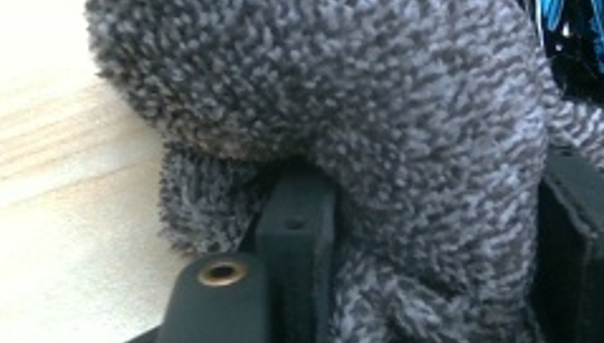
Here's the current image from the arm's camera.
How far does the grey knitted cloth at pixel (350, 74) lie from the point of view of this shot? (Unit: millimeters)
62 mm

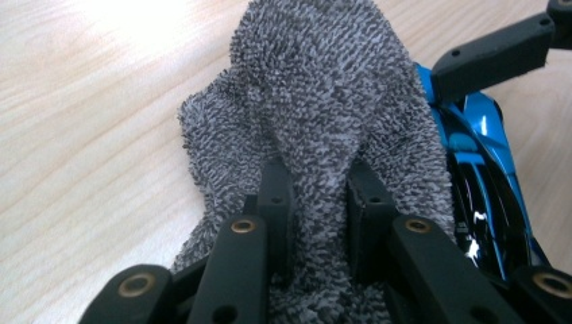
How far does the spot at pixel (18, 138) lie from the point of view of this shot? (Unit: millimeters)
117 mm

